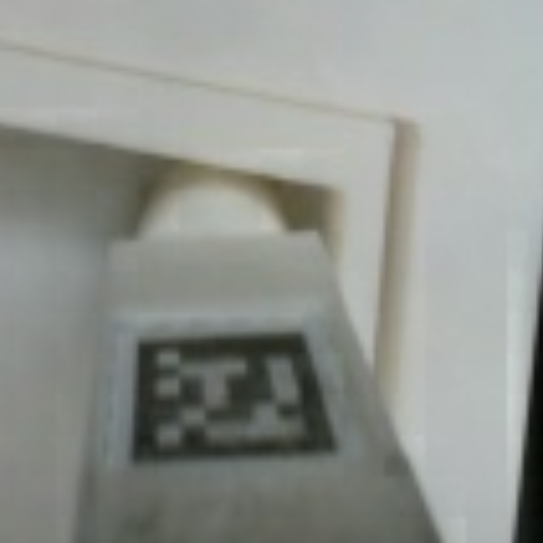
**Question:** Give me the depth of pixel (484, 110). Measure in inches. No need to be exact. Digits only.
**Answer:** 5

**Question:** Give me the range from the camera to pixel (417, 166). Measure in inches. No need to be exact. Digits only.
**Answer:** 5

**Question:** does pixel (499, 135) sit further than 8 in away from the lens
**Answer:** Nope

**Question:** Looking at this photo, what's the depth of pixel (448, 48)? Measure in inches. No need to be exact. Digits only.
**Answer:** 5

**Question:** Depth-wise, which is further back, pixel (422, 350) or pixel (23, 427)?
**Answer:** pixel (23, 427)

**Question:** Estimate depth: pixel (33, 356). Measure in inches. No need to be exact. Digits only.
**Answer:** 6

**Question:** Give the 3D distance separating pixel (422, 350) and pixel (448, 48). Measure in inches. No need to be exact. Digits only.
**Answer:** 1

